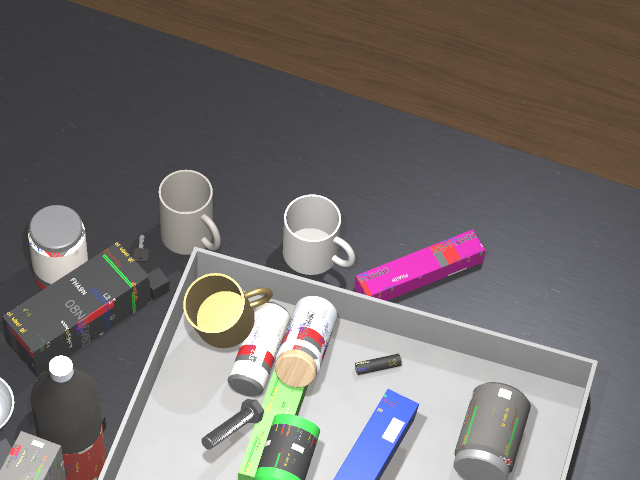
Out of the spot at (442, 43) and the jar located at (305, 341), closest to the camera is the jar located at (305, 341).
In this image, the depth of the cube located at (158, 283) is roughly 9.9 feet.
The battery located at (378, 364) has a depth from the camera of 9.7 feet.
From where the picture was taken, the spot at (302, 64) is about 13.3 feet away.
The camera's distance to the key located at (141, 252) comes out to 10.1 feet.
